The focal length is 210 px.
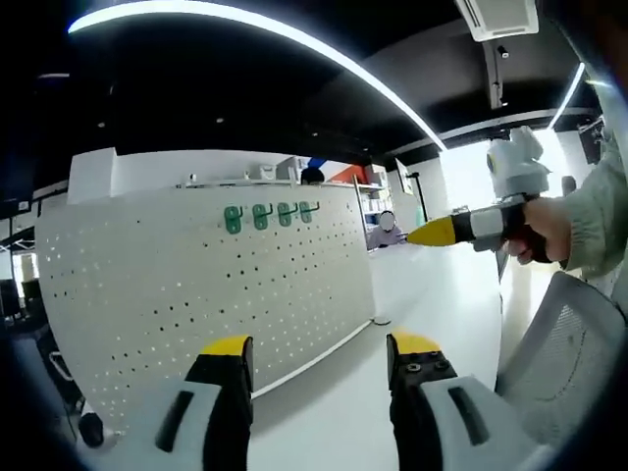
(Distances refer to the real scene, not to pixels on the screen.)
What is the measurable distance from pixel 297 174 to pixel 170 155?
6.302 ft

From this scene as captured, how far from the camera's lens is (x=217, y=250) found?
287 mm

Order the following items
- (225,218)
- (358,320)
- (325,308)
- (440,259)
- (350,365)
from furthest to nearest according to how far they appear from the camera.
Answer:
(440,259) → (358,320) → (325,308) → (350,365) → (225,218)

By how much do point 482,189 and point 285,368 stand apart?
224.72 inches

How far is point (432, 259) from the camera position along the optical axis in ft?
3.574

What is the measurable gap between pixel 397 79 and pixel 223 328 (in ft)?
10.962

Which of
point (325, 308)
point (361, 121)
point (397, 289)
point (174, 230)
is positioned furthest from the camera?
point (361, 121)

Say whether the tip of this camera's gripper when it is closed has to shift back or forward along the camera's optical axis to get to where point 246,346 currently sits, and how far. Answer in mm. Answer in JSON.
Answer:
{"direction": "back", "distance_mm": 30}

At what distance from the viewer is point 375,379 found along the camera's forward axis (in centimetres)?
29.7

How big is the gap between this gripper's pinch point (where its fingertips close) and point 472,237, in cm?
14.9

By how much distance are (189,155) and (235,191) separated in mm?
2824

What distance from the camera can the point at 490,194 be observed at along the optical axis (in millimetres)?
3789

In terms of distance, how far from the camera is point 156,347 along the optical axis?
19.8cm

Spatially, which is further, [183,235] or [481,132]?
[481,132]

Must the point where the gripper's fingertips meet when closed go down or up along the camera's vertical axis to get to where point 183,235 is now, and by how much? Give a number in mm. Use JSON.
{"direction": "up", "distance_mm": 58}

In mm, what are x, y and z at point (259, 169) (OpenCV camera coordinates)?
(-836, -1006, 2758)

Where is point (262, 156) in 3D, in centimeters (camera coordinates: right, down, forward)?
(-91.5, -136.8, 313.3)

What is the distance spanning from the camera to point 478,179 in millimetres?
3945

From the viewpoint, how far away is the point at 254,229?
0.335 metres

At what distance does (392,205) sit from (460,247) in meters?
4.250

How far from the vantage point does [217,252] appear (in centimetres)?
28.7

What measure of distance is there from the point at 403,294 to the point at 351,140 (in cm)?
382.4

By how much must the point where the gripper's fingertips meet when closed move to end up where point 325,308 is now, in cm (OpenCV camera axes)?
(1.7, 9.6, 30.4)

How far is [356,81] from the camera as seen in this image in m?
2.139

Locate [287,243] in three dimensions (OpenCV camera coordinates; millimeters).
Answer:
(-56, 7, 379)

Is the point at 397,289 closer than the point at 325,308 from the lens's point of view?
No

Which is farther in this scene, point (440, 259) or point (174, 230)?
point (440, 259)
